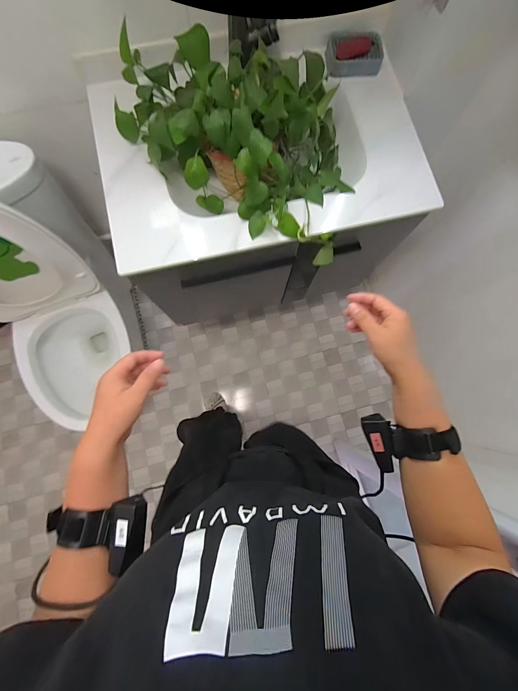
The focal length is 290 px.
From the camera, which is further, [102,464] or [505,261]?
[505,261]

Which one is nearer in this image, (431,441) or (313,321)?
(431,441)

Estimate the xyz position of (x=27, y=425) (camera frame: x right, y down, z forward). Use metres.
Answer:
(-1.034, 0.355, 1.273)

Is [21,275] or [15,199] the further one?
[21,275]

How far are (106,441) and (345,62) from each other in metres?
0.892

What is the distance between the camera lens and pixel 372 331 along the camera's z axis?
36.5cm

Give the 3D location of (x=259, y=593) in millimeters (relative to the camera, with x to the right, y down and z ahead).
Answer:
(0, 171, 198)

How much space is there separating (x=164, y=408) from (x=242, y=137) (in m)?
1.139

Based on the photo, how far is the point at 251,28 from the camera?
0.565 metres

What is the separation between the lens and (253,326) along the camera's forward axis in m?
1.405

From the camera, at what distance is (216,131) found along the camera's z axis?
50.9cm

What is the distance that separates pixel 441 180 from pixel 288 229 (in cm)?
63.8

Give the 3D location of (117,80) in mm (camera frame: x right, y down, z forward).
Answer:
(-282, -526, 568)

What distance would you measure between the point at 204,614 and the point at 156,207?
710mm

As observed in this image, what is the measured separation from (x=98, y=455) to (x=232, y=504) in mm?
155

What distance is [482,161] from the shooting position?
72.9 cm

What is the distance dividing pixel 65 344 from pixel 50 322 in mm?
100

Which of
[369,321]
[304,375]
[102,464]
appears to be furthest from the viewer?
[304,375]

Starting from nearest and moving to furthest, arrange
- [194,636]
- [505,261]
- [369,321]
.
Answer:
[194,636] → [369,321] → [505,261]

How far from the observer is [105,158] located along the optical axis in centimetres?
59.9

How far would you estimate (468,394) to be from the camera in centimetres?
89.5

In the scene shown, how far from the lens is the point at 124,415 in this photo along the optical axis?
33.1 cm

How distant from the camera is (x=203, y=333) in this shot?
1377mm
